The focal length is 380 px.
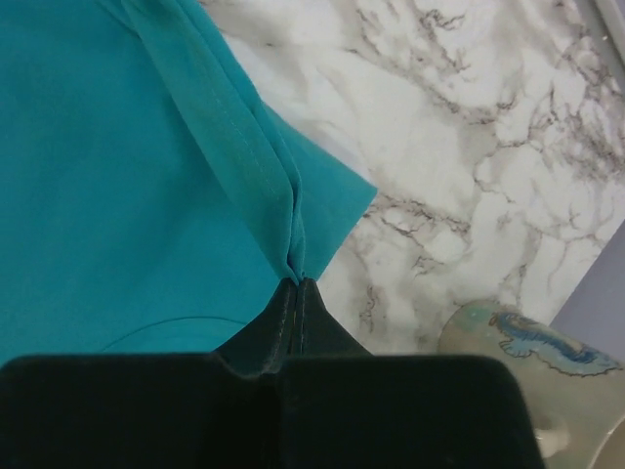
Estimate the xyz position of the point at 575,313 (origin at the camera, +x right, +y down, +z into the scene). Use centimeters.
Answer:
(27.9, 8.2, 40.6)

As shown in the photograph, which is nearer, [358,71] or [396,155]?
[358,71]

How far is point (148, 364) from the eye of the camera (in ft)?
0.110

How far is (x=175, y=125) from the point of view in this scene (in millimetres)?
203

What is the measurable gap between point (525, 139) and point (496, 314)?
144mm

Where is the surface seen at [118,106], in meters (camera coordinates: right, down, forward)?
(-0.101, -0.066, 0.194)

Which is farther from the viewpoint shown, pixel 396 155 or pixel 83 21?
pixel 396 155

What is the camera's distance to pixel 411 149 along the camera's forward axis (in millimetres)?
271

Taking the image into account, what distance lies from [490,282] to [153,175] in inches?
11.32

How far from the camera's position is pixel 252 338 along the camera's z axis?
88 millimetres

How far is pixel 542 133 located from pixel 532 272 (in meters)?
0.128

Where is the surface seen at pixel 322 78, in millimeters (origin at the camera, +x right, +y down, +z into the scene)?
(5, -96, 233)

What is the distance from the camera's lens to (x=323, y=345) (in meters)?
0.083

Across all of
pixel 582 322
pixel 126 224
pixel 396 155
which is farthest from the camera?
pixel 582 322

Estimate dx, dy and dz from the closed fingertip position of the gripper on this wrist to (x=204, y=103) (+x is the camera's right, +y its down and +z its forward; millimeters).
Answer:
(-45, -81, 27)

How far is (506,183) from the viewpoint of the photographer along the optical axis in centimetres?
31.4

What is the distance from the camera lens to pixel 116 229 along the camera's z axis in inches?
8.34

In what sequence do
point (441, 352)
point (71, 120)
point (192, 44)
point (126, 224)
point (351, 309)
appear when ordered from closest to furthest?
point (192, 44), point (71, 120), point (126, 224), point (351, 309), point (441, 352)

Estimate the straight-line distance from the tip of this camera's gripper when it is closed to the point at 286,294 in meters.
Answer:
0.025

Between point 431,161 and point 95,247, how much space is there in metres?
0.226

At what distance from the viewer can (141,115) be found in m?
0.198

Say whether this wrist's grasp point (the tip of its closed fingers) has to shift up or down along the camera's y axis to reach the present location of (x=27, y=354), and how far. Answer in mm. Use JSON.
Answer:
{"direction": "down", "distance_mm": 46}

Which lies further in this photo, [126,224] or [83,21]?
[126,224]

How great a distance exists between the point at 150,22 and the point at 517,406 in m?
0.204

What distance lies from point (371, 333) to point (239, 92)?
20.9 cm

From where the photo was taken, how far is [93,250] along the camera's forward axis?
8.32 inches

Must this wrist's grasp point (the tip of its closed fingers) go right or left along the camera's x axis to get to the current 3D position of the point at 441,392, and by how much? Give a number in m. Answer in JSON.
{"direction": "right", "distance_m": 0.017}
